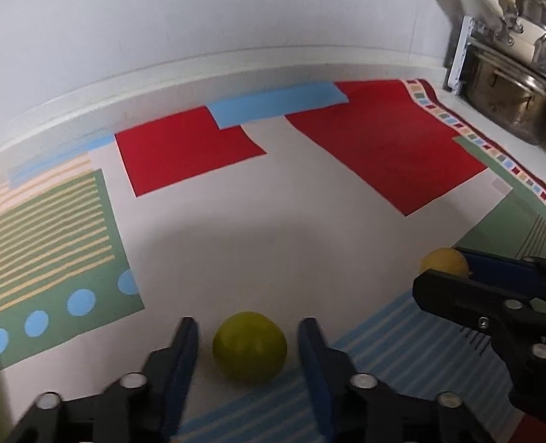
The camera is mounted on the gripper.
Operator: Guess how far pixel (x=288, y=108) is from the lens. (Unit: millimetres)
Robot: 283 millimetres
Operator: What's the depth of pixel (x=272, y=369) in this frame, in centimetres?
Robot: 10.2 centimetres
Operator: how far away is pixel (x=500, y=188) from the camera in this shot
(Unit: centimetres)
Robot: 23.9 centimetres
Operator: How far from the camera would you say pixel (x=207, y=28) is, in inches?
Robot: 9.1 inches
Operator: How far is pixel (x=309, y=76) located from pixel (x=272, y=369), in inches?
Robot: 12.0 inches
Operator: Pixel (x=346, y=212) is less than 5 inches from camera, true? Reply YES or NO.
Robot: NO
